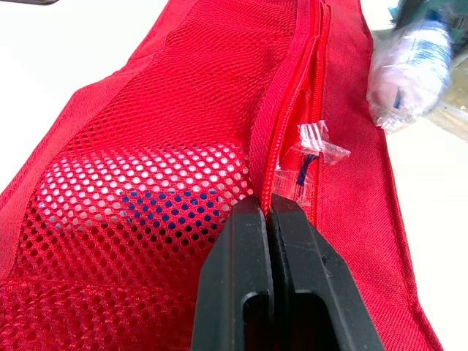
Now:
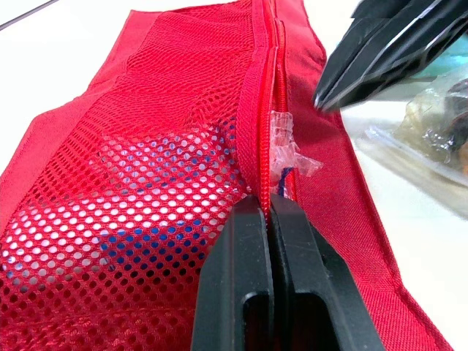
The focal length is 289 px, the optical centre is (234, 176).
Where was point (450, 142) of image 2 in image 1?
out of view
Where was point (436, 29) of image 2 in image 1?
out of view
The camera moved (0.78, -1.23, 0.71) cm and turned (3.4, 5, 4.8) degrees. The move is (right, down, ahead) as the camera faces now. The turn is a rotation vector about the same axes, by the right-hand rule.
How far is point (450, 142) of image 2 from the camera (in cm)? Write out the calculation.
Same point in image 1: out of view, so can't triangulate
Depth: about 13.9 cm
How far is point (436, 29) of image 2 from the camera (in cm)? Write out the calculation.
Same point in image 1: out of view, so can't triangulate
Depth: about 9.9 cm
